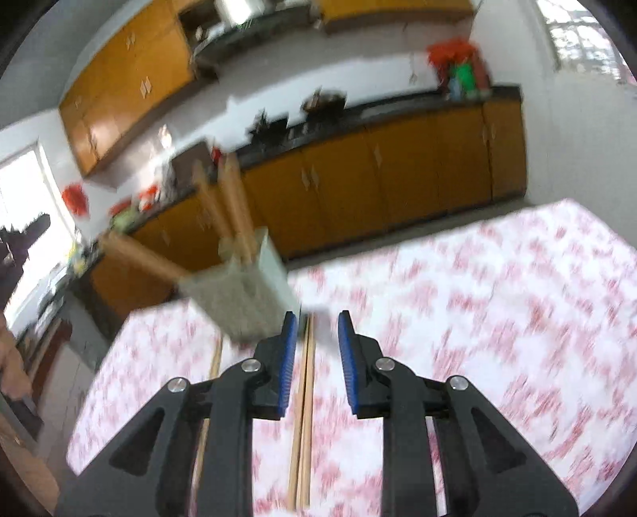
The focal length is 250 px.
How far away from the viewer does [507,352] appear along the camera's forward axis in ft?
0.644

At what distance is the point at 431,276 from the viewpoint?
13.42 inches

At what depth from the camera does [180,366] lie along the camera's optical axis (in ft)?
1.156

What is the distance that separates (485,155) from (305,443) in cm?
170.2

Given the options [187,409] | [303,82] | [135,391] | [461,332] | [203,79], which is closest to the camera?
[187,409]

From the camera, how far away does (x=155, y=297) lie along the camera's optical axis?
172.6cm

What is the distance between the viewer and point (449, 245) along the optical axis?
38.1 cm

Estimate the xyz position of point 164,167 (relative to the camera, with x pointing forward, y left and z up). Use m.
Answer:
(1.756, 1.352, 0.816)

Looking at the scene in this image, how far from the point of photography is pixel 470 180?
1301mm

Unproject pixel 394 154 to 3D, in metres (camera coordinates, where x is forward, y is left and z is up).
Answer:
(1.264, -0.444, 0.602)

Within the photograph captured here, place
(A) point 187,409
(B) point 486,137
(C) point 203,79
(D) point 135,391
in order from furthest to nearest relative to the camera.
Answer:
(C) point 203,79
(B) point 486,137
(D) point 135,391
(A) point 187,409

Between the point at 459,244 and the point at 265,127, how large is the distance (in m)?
1.353

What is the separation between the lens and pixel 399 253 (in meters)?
0.412

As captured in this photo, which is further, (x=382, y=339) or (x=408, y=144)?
(x=408, y=144)

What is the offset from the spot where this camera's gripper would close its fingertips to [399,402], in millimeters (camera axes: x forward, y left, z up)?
(-68, -24, -7)

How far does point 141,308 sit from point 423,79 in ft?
9.371

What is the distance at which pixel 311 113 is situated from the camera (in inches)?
53.12

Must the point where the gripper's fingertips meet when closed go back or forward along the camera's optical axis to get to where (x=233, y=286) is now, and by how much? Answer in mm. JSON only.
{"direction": "forward", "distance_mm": 145}

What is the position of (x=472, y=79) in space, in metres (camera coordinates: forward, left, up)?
(1.141, -1.135, 1.314)

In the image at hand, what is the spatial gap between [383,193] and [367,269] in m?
1.126

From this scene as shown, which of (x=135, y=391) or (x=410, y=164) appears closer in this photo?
(x=135, y=391)

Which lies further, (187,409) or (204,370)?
(204,370)

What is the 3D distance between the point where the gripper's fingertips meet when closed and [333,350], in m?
0.189

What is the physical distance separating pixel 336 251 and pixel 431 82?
156.3cm

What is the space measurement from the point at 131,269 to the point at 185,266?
1.574ft

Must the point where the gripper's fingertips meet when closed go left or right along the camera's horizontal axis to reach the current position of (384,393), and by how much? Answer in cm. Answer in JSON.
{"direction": "right", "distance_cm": 2.1}

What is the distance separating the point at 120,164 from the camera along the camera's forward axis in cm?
180.5
